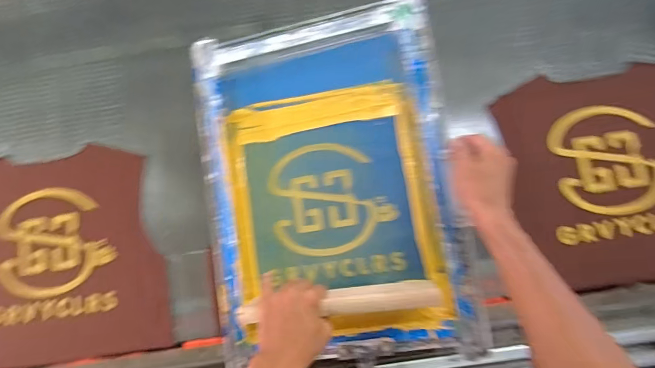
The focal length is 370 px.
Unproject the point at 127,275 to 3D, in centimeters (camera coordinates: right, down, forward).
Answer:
(-34.2, 15.5, 61.0)

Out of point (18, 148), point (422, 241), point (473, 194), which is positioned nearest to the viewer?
point (473, 194)

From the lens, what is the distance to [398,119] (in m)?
0.594

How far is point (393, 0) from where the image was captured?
592 mm

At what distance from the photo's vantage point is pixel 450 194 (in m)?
0.543

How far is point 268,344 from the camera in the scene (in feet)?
1.385

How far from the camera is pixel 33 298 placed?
0.598 meters

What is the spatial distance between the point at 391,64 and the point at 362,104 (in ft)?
0.258

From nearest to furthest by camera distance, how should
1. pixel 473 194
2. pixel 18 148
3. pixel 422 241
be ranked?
pixel 473 194
pixel 422 241
pixel 18 148

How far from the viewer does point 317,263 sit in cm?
59.7

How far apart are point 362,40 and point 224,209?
35.6cm

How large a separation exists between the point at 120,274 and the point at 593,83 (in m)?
1.018

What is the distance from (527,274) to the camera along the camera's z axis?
0.412 meters

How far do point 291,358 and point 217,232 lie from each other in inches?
10.19

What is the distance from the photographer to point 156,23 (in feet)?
2.213

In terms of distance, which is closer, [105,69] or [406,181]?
[406,181]

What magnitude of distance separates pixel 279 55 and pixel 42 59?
0.422 m

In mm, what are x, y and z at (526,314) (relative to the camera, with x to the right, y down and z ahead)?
(217, 143, 413)

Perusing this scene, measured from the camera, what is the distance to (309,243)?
0.600 metres

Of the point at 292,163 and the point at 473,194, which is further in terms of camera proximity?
the point at 292,163

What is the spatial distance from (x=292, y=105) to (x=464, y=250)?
0.358m

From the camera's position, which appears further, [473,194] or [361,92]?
[361,92]

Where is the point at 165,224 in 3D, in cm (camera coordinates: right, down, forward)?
(-28.1, 7.0, 62.6)
